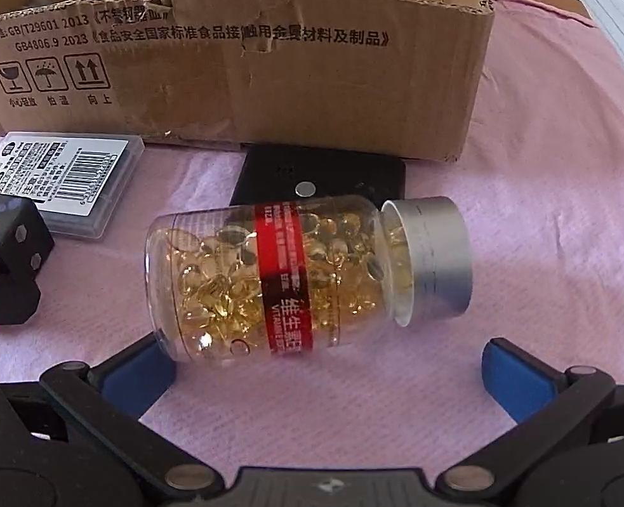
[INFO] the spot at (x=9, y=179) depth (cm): 19
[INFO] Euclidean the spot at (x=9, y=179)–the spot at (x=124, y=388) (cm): 15
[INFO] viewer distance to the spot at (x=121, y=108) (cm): 19
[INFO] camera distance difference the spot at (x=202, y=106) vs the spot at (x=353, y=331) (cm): 5
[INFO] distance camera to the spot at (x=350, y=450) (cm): 13
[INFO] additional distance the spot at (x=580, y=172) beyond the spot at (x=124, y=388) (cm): 10
